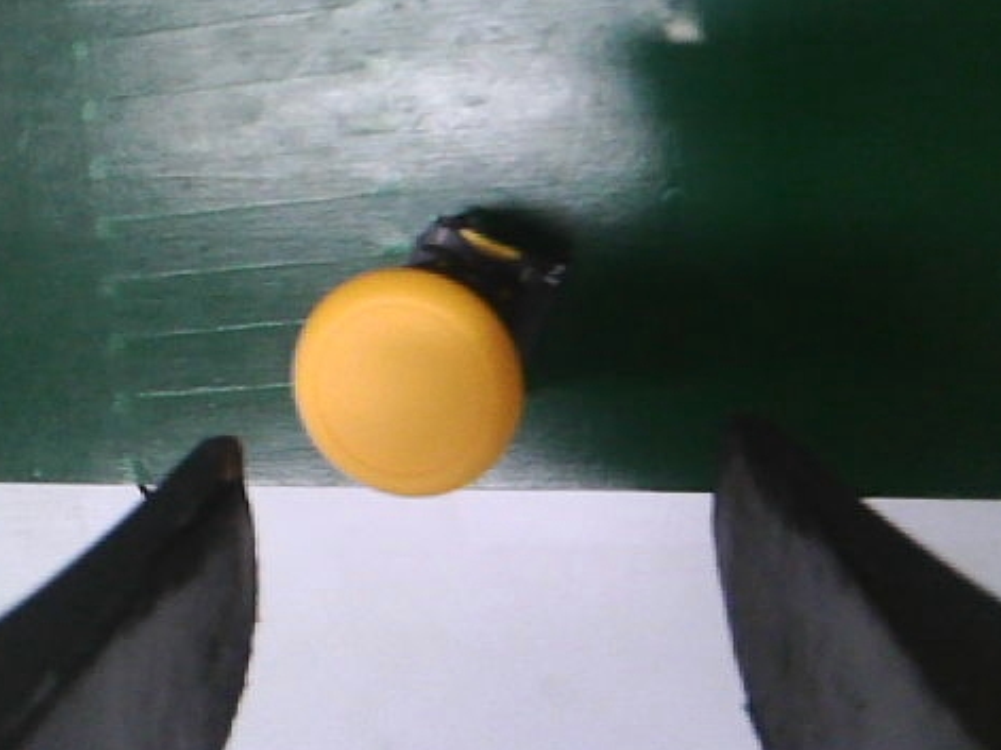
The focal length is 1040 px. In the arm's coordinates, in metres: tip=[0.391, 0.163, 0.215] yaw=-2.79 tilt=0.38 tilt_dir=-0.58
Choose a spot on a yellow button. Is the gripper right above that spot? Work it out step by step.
Yellow button: pixel (406, 381)
Going straight down, the gripper lands at: (619, 334)
Error right in the image ≈ -0.030 m
Error up in the image ≈ 0.002 m
Image right, in the arm's axes = (cos(yaw), sin(yaw)) = (cos(-2.79), sin(-2.79)) = (-0.939, -0.344)
Image up, in the arm's axes = (-sin(yaw), cos(yaw)) = (0.344, -0.939)
Move = error right × image right + error up × image up = -0.030 × (-0.939, -0.344) + 0.002 × (0.344, -0.939) = (0.029, 0.008) m
Goal = tip + move = (0.391, 0.163) + (0.029, 0.008) = (0.420, 0.171) m
Length of the move = √(0.029² + 0.008²) = 0.030 m
Lined up (within 0.02 m)? 0.030 ≥ 0.02, so no
